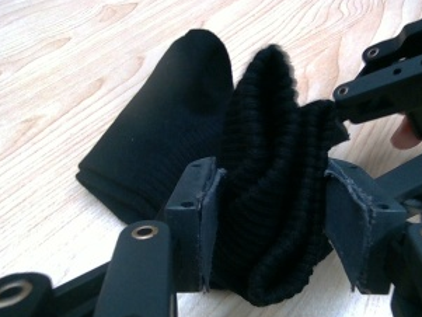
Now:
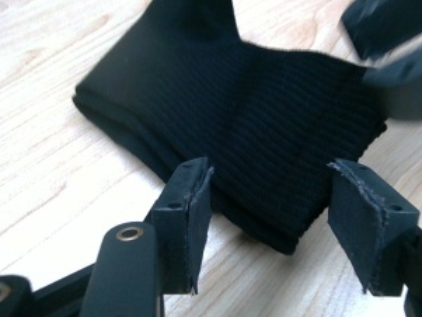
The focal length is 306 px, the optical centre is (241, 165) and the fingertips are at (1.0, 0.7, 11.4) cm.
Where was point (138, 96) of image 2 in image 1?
[145, 178]
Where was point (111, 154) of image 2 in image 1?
[115, 232]
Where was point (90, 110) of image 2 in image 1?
[95, 189]
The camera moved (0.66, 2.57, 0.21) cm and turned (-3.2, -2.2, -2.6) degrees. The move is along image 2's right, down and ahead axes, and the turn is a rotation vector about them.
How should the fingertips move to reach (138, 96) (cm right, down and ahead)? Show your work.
Same point in image 1: (145, 178)
Lens distortion: small
With the camera's turn undone = (145, 178) rotated by (3.2, 2.2, 2.6) degrees = (158, 157)
Disparity in y = 157 - 96 = 61 px
Pixels from centre = 157 - 165 = -8 px
Depth = (focal length × move down - pixels from centre × move ahead) / disparity = (306 × 2.57 - (-8) × 0.21) / 61 = (786.42 - (-1.68)) / 61 = 788.1 / 61 = 12.9 cm
Right of the camera = (x - centre x) × depth / focal length = (138 - 241) × 12.9 / 306 = -4.3 cm
Down from the camera = (y - centre y) × depth / focal length = (96 - 165) × 12.9 / 306 = -2.9 cm
From the fingertips = (right, down, depth) - fingertips = (-4.3, -2.9, 12.9) - (1.0, 0.7, 11.4) = (-5.3, -3.6, 1.5) cm
Between the fingers? no
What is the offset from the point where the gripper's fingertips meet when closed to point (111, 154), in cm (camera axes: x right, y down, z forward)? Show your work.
Same point in image 1: (115, 232)
Lens distortion: small
With the camera's turn undone = (115, 232) rotated by (3.2, 2.2, 2.6) degrees = (127, 208)
Disparity in y = 208 - 154 = 54 px
Pixels from centre = 208 - 165 = 43 px
Depth = (focal length × move down - pixels from centre × move ahead) / disparity = (306 × 2.57 - 43 × 0.21) / 54 = (786.42 - 9.03) / 54 = 777.39 / 54 = 14.4 cm
Right of the camera = (x - centre x) × depth / focal length = (111 - 241) × 14.4 / 306 = -6.1 cm
Down from the camera = (y - centre y) × depth / focal length = (154 - 165) × 14.4 / 306 = -0.5 cm
From the fingertips = (right, down, depth) - fingertips = (-6.1, -0.5, 14.4) - (1.0, 0.7, 11.4) = (-7.1, -1.2, 3.0) cm
Between the fingers? no
